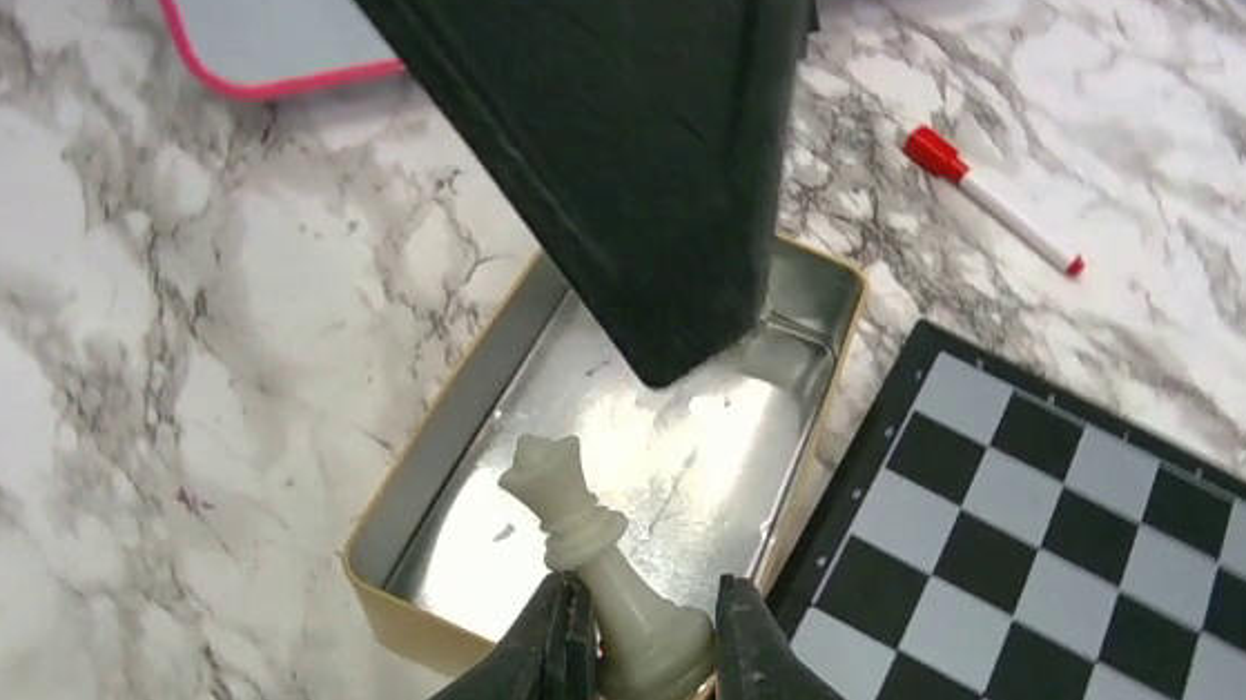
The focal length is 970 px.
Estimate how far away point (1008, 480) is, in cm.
36.6
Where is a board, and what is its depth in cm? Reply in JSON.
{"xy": [1073, 607], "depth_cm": 34.2}
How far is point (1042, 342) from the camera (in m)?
0.425
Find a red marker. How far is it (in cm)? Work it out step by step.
Location: (928, 150)
Edge pixels: (910, 136), (1083, 266)
Span in pixels = sqrt((1083 - 910)^2 + (266 - 136)^2) = 216 px
Actual span: about 10.3 cm
Distance = focal length * actual span / span in pixels = 970 * 10.3 / 216 = 46.3 cm
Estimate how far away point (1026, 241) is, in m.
0.456
